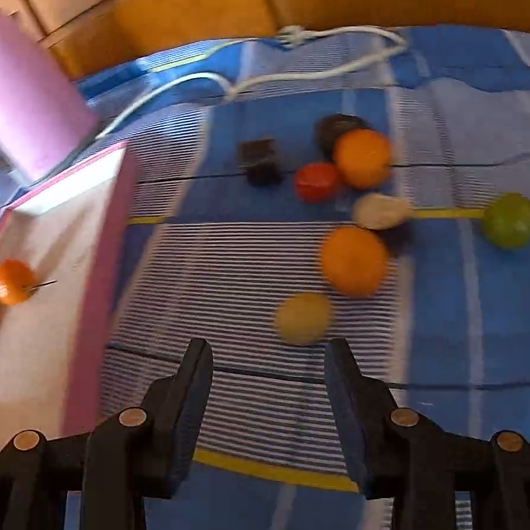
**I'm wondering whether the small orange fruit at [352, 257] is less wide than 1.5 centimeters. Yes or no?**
no

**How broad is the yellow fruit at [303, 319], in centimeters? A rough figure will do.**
3

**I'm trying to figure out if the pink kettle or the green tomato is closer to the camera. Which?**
green tomato

